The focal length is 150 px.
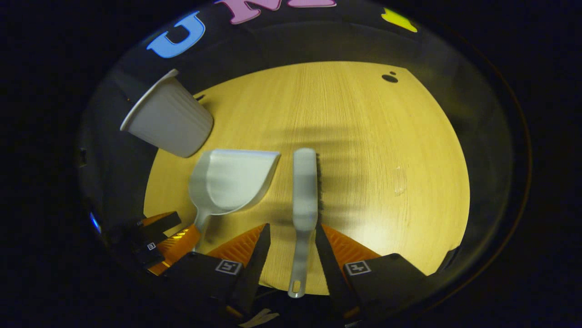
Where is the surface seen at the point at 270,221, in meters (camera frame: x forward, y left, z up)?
(0.230, 0.037, -0.103)

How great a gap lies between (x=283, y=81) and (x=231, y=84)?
0.595ft

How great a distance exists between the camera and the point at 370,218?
189 millimetres

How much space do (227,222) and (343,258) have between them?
24.4 cm

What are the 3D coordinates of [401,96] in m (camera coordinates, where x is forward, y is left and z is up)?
(0.215, -0.244, 0.179)

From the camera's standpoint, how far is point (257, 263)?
0.273 ft

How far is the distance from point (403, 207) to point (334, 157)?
155 millimetres

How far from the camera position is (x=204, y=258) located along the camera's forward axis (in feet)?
0.216

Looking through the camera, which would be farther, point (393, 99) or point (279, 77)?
point (279, 77)

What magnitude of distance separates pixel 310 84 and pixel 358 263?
0.356m

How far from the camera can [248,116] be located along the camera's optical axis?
299mm

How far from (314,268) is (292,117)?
1.003ft

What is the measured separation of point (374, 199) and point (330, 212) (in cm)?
7.5

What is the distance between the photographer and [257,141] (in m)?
0.277

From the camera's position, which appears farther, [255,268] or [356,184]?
[356,184]

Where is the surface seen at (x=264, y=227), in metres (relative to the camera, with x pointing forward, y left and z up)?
(0.139, 0.029, -0.072)

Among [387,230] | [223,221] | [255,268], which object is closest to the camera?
[255,268]

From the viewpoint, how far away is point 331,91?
0.260m

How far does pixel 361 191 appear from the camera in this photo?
0.674 ft

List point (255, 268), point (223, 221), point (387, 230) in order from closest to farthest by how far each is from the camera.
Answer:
point (255, 268) < point (387, 230) < point (223, 221)

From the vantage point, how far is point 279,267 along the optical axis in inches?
8.01

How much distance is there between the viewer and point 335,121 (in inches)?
9.63

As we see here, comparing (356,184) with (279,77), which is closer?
(356,184)
